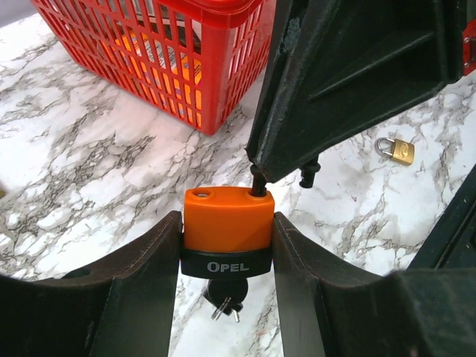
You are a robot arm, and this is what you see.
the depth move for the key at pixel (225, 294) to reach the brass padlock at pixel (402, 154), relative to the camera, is farther
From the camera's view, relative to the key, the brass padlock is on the right.
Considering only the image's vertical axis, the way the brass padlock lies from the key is up.
